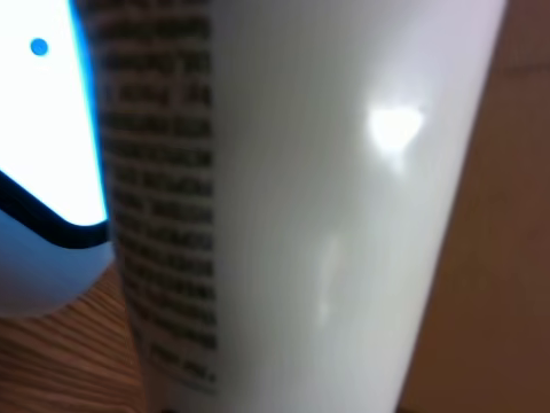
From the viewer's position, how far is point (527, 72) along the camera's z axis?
0.177 m

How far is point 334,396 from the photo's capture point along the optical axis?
60 mm

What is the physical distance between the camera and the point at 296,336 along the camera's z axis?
0.200 ft

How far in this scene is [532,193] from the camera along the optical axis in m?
0.228

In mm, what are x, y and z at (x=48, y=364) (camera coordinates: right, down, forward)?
(-97, 68, 157)

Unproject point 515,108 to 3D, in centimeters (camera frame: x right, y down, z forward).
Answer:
(12.4, -5.1, 19.2)

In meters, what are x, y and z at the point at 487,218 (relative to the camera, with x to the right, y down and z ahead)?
(0.144, 0.008, 0.253)

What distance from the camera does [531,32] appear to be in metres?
0.165

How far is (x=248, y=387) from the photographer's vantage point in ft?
0.202

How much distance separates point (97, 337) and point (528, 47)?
24.4 cm

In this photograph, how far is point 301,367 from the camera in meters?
0.062

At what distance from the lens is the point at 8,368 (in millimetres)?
141

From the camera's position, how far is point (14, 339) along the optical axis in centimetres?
14.3

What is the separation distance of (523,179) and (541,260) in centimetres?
8.0
